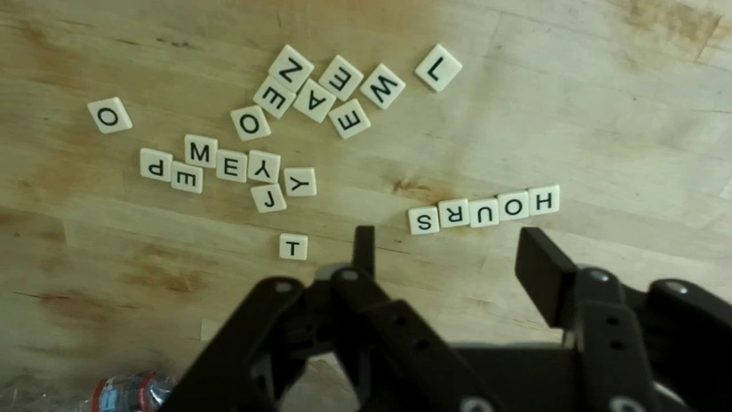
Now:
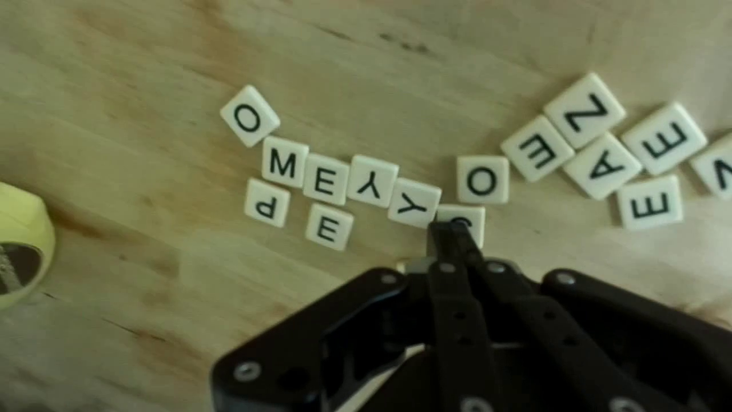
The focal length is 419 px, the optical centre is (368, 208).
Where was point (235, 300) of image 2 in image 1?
[115, 249]
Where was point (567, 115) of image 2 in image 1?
[281, 73]
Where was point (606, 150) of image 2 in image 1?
[311, 90]
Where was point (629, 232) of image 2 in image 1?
[346, 139]
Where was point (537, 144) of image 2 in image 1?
[272, 93]
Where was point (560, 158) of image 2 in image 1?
[288, 100]
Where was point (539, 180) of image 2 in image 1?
[282, 116]
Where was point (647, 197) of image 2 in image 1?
[345, 115]
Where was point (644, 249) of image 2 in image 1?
[360, 149]
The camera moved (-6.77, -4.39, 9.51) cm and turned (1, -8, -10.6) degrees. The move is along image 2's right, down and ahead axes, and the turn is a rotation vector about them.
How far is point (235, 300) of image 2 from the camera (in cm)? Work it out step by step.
Same point in image 1: (115, 249)
Lens distortion: small
Corrected for the turn = (115, 249) rotated by (-1, 8, 10.6) degrees = (185, 214)
Disparity in y = 214 - 300 = -86 px
Pixels from centre = 214 - 208 = 6 px
Depth = (focal length * move down - pixels from centre * move ahead) / disparity = (419 * (-4.39) - 6 * 9.51) / (-86) = (-1839.41 - 57.06) / (-86) = -1896.47 / (-86) = 22.1 cm
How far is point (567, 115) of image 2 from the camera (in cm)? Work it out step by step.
Same point in image 1: (281, 73)
Lens distortion: small
Corrected for the turn = (281, 73) rotated by (-1, 8, 10.6) degrees = (366, 75)
Disparity in x = 366 - 567 = -201 px
Pixels from centre = 366 - 368 = -2 px
Depth = (focal length * move right - pixels from centre * move ahead) / disparity = (419 * (-6.77) - (-2) * 9.51) / (-201) = (-2836.63 - (-19.02)) / (-201) = -2817.61 / (-201) = 14.0 cm
